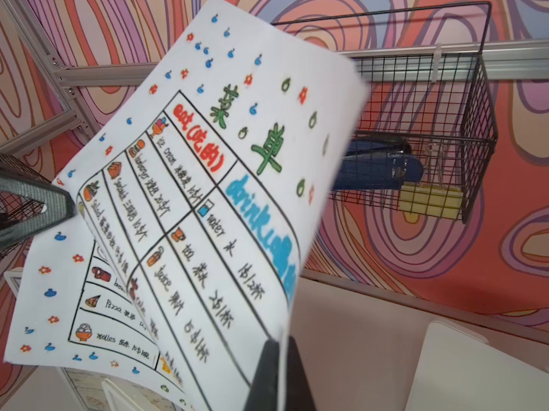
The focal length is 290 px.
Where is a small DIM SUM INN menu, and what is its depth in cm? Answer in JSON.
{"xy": [156, 299], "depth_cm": 13.9}
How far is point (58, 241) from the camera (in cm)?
20.6
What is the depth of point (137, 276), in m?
0.151
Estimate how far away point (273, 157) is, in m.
0.136
